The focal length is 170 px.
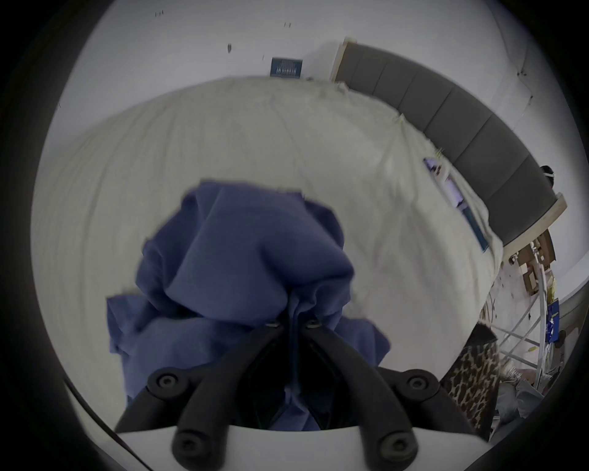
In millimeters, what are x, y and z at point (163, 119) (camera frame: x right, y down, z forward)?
(-339, -302, 295)

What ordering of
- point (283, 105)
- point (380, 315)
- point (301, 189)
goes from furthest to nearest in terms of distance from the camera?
point (283, 105)
point (301, 189)
point (380, 315)

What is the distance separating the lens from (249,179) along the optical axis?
0.231 meters

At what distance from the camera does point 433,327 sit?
0.583 ft

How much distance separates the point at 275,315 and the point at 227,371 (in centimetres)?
5.6

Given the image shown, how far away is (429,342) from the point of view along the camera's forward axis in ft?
0.549

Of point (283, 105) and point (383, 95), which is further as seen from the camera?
point (383, 95)

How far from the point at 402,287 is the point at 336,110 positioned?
1.622 feet

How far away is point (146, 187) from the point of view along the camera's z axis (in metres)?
0.192

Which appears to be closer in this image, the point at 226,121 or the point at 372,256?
the point at 372,256

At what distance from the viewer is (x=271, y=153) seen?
0.267 m

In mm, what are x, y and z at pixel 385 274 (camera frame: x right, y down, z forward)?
(116, 49, 202)

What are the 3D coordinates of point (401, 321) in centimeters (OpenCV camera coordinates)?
(13.4, 10.8, 17.6)

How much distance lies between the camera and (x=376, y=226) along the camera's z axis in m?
0.234

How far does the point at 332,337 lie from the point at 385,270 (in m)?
0.163

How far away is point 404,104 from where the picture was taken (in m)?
0.455

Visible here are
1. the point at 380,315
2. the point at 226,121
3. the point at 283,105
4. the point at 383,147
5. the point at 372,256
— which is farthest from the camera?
the point at 283,105

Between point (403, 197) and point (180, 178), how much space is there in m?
0.376

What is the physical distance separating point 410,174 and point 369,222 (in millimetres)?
213

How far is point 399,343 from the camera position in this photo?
16.3 cm

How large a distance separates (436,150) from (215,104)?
27.63 inches

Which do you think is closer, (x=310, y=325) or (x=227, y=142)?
(x=310, y=325)

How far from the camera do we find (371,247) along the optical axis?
0.710 ft
